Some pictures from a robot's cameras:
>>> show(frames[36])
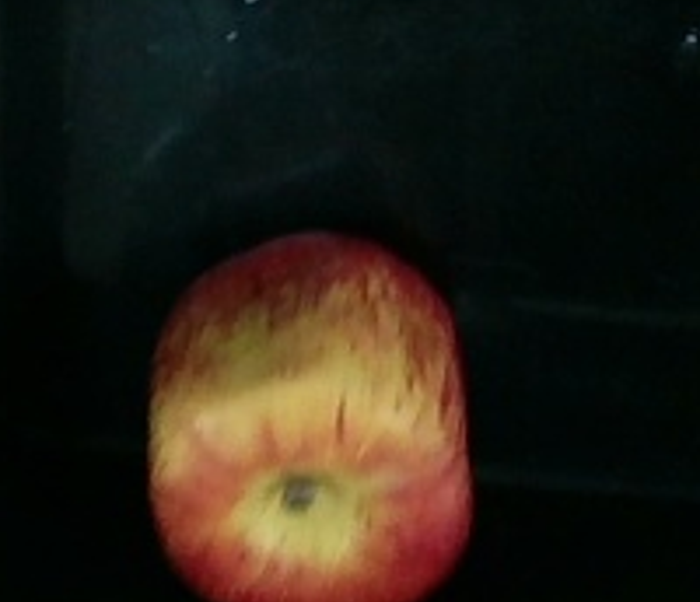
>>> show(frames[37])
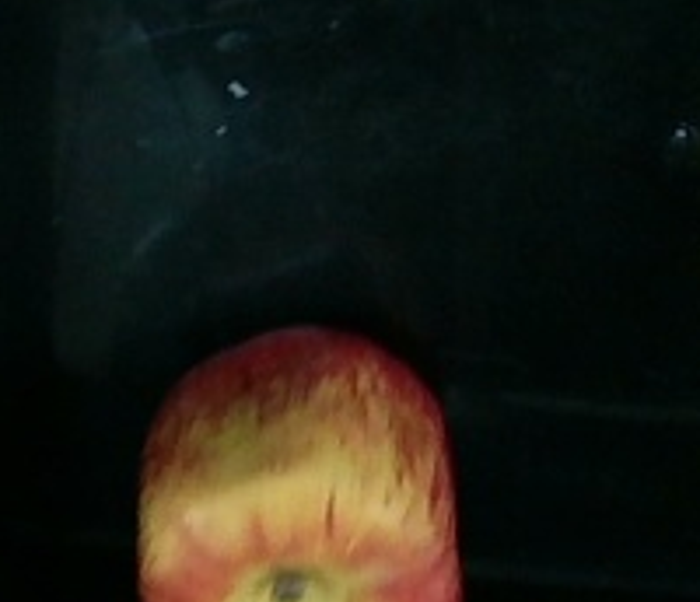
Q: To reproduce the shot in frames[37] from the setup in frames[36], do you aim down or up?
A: up
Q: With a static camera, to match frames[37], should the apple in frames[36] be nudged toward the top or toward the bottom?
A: toward the bottom
